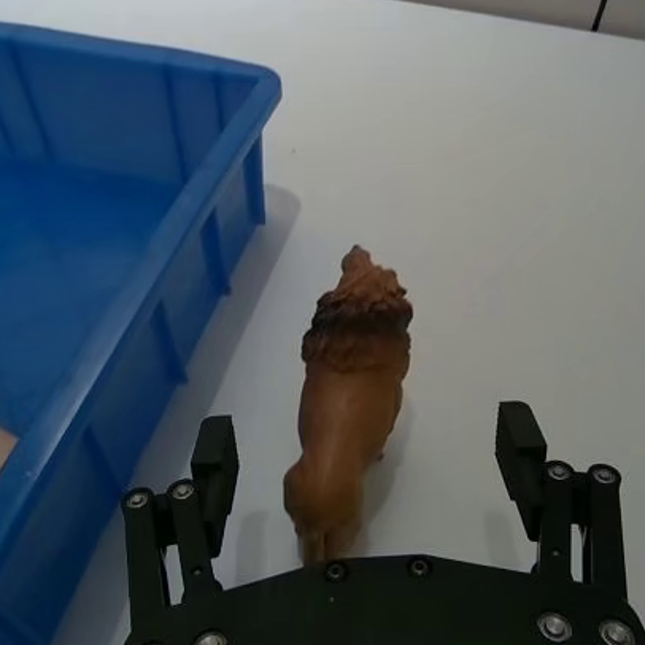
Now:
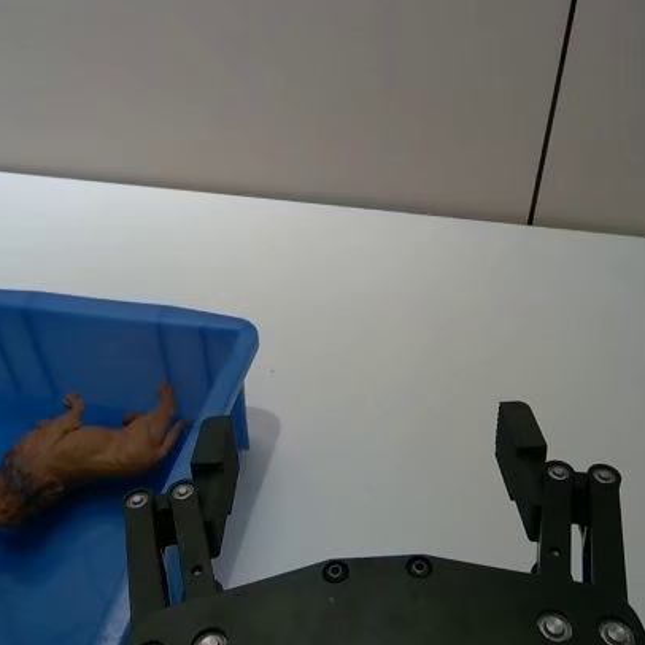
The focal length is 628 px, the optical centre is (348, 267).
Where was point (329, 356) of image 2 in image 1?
[357, 143]
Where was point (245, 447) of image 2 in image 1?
[261, 222]
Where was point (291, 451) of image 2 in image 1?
[310, 232]
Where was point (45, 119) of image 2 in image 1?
out of view
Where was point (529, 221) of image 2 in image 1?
[594, 27]
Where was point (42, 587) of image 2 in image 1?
[32, 335]
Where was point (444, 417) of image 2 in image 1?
[482, 212]
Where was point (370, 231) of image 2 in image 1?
[411, 24]
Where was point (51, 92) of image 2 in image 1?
out of view
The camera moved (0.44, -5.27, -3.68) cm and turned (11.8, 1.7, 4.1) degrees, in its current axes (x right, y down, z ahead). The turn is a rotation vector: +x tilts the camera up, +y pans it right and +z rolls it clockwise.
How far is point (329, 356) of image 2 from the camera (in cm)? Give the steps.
Match in image 1: (357, 143)
Lens distortion: small
With the camera's turn undone = (357, 143) rotated by (-11.8, -1.7, -4.1) degrees = (334, 274)
Disparity in y = 274 - 356 = -82 px
Pixels from centre = 274 - 267 = 7 px
Depth = (focal length × move down - pixels from centre × move ahead) / disparity = (628 × (-5.27) - 7 × (-3.68)) / (-82) = (-3309.56 - (-25.76)) / (-82) = -3283.8 / (-82) = 40.0 cm
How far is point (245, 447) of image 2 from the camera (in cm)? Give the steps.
Match in image 1: (261, 222)
Lens distortion: small
With the camera's turn undone = (261, 222) rotated by (-11.8, -1.7, -4.1) degrees = (243, 359)
Disparity in y = 359 - 447 = -88 px
Pixels from centre = 359 - 267 = 92 px
Depth = (focal length × move down - pixels from centre × move ahead) / disparity = (628 × (-5.27) - 92 × (-3.68)) / (-88) = (-3309.56 - (-338.56)) / (-88) = -2971 / (-88) = 33.8 cm
